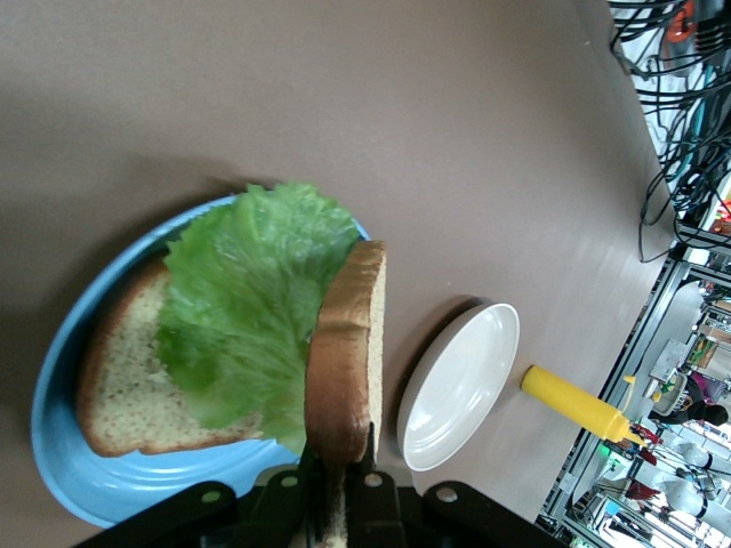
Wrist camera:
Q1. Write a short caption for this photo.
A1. A robotic gripper holds a piece of bread beside lettuce on a blue plate.

Q2. How far away does the lettuce leaf at (246, 314) sit from the point where this was shot? (Unit: cm) Answer in JSON.
A2. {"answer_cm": 18.2}

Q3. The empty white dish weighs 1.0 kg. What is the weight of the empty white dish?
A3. 1.0 kg

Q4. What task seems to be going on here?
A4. A gripper is assembling a sandwich on a plate.

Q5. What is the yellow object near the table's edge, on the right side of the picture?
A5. A squeeze bottle

